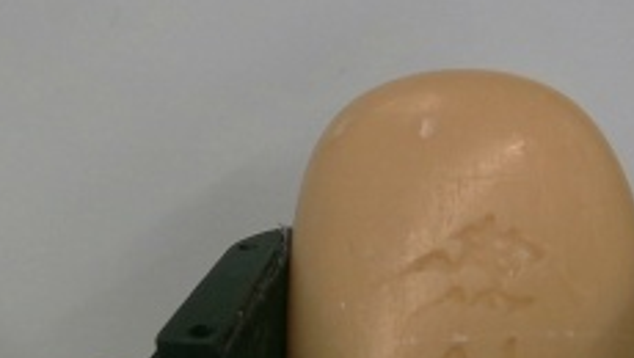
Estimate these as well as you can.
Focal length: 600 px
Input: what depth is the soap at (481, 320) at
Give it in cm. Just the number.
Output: 7.3
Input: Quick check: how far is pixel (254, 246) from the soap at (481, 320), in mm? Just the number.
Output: 38
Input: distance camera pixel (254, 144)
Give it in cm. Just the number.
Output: 18.9
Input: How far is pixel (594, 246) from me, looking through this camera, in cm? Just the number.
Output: 7.6
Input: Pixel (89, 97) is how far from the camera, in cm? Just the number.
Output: 20.4
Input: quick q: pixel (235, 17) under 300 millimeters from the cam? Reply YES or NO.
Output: YES
